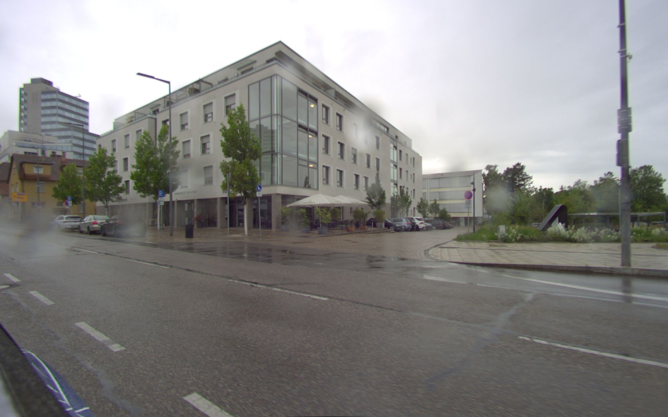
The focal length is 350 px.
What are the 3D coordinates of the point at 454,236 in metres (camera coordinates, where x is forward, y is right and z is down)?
(23.00, 8.29, 1.85)

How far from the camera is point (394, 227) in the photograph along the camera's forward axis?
36026 mm

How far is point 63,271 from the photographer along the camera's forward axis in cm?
948

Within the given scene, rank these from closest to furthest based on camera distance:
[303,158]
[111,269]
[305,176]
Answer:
1. [111,269]
2. [303,158]
3. [305,176]

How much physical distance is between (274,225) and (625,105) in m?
22.5

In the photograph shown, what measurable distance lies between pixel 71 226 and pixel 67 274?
84.4 feet

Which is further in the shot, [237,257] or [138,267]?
[237,257]

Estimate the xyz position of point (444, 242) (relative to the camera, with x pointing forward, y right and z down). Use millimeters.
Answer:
(23117, 7728, 2276)

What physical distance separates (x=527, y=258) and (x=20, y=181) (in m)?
67.6

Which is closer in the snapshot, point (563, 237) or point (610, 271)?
point (610, 271)

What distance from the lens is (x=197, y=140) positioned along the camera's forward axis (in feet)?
115

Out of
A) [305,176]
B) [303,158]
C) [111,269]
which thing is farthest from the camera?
[305,176]

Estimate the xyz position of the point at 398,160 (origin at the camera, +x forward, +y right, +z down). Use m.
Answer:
(58.13, 11.63, -7.58)

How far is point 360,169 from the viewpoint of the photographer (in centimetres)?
4302

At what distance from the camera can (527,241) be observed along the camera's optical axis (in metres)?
21.6

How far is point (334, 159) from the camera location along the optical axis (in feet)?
121

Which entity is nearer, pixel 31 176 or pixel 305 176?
pixel 305 176

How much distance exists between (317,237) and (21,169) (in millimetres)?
57275

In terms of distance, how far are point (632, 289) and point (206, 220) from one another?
3430 centimetres

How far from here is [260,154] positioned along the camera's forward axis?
23.0m

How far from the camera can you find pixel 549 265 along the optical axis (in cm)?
940

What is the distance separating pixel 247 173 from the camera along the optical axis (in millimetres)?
22029

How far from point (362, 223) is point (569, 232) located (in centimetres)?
1409
